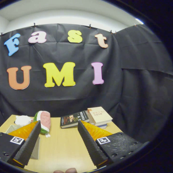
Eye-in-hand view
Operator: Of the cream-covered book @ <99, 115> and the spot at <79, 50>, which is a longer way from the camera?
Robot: the spot at <79, 50>
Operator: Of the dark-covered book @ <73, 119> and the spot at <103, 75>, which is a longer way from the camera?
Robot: the spot at <103, 75>
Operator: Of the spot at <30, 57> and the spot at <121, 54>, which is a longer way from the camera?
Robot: the spot at <121, 54>
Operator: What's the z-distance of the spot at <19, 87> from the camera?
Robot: 24.8 in
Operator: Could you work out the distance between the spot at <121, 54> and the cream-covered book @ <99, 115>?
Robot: 40.6 in
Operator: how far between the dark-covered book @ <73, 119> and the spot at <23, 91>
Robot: 25.8 in
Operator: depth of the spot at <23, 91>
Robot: 25.8 in
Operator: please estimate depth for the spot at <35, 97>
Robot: 28.2 in
